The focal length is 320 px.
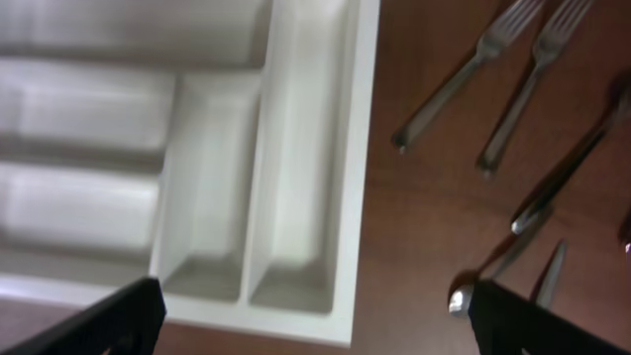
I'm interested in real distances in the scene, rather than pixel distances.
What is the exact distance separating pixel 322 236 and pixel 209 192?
122mm

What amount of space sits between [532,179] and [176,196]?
336 millimetres

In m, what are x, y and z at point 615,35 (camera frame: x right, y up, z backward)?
(0.292, 0.138, -0.313)

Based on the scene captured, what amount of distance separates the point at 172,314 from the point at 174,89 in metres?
0.20

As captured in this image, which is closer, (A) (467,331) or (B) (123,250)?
(A) (467,331)

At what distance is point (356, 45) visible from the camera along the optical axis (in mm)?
279

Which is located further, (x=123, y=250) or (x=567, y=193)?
(x=123, y=250)

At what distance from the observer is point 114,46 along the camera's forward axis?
350mm

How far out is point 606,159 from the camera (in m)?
0.30

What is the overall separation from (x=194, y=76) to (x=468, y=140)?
0.27 m

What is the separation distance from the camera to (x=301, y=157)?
0.32 meters

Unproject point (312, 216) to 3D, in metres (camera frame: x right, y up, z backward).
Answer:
(-0.003, -0.038, -0.315)

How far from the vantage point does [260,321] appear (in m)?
0.26

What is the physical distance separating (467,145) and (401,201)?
0.08 m

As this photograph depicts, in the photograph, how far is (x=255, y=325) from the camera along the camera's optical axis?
26.2cm

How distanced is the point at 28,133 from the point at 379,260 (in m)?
0.40

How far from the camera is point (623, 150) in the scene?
0.989 ft

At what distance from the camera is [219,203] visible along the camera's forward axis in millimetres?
323

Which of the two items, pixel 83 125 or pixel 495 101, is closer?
pixel 495 101

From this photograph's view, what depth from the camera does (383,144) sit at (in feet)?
1.05

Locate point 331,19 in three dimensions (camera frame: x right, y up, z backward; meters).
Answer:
(0.017, 0.164, -0.332)
